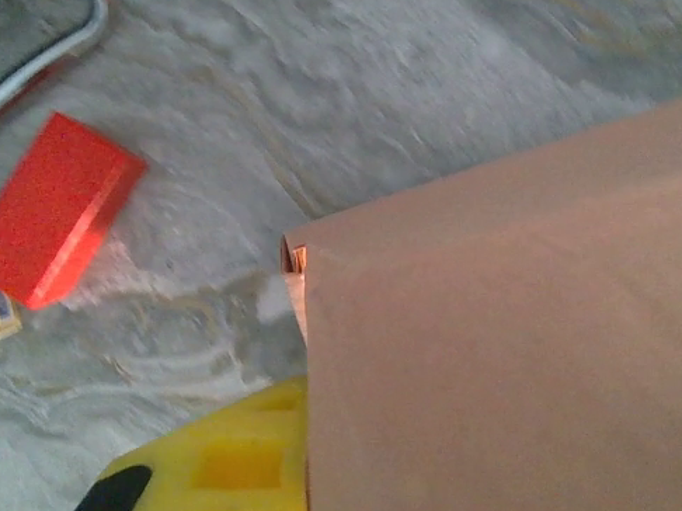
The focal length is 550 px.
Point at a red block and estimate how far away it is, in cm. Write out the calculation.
Pixel: (37, 239)
Opposite edges: (3, 291), (103, 137)
Size in pixels = sqrt((103 - 3)^2 + (291 - 137)^2) = 184 px
Physical size ≈ 6.0 cm
Depth = focal length * physical size / size in pixels = 550 * 6.0 / 184 = 17.9 cm
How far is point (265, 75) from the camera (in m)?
0.21
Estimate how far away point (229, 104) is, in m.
0.21
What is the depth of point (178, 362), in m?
0.21
